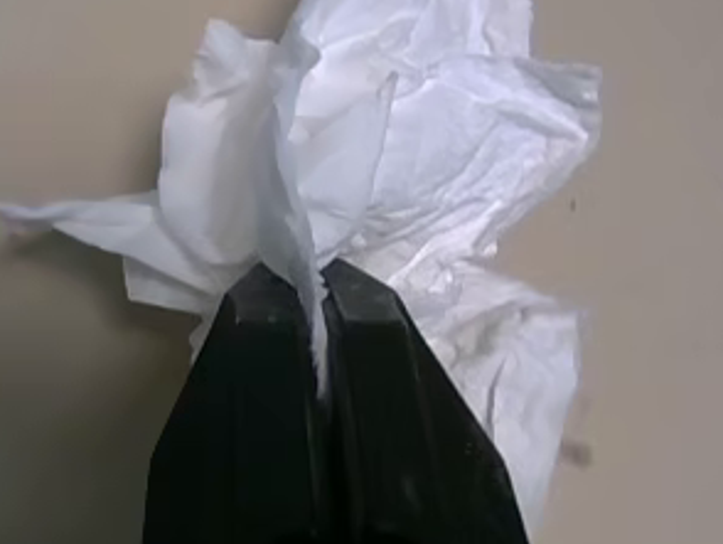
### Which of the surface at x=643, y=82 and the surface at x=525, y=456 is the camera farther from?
the surface at x=643, y=82

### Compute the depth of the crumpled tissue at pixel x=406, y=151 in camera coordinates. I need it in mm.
about 126 millimetres

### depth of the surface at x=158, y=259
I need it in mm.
about 125 millimetres

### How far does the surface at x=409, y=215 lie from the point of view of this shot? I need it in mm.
about 127 millimetres

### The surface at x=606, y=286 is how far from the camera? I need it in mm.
about 159 millimetres

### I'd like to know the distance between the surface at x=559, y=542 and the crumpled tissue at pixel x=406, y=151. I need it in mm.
about 59 millimetres

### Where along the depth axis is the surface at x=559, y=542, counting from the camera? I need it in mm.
about 143 millimetres

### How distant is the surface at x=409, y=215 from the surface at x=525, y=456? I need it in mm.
about 33 millimetres

